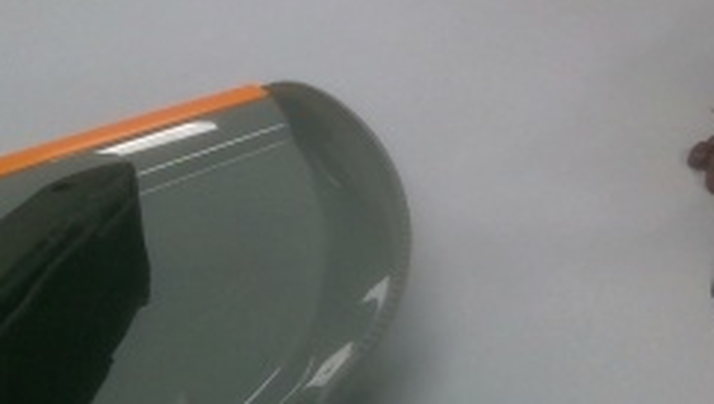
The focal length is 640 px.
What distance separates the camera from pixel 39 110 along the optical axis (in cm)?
24.6

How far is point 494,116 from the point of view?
27.2 centimetres

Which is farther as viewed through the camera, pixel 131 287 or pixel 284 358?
pixel 284 358

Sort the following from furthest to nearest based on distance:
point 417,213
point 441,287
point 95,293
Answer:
point 417,213 > point 441,287 > point 95,293

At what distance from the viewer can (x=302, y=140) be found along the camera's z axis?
243 millimetres

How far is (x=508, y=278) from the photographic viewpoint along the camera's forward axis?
0.208 meters

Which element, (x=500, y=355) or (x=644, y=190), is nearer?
(x=500, y=355)

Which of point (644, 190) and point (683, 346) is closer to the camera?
point (683, 346)

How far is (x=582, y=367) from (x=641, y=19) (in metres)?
0.246

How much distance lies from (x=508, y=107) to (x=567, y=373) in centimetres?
12.9

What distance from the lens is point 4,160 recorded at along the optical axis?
0.719 feet

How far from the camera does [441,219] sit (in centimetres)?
22.5

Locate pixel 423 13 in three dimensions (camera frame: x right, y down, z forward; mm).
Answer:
(35, -100, 333)

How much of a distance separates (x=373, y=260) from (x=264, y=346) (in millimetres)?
45

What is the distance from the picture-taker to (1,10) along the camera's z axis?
29.5 centimetres

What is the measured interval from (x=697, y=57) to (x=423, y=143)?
177 mm

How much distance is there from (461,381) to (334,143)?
102mm

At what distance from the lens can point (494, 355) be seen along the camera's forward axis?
187 mm

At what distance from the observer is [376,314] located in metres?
0.193

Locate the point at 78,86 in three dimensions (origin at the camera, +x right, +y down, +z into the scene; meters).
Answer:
(-0.114, -0.047, 0.260)

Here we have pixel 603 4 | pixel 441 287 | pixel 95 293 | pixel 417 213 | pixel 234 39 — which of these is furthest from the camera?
pixel 603 4

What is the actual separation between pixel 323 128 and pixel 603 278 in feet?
0.367

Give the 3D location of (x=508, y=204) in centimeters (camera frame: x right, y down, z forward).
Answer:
(5.5, 0.1, 23.3)
